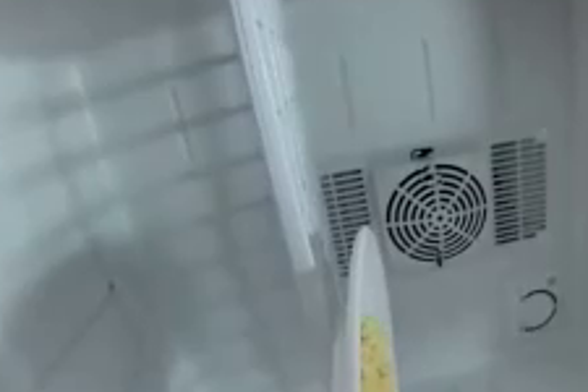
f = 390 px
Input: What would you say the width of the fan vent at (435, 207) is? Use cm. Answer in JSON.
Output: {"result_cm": 8.2}
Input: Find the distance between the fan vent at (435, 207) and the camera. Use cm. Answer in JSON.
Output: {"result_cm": 29.9}
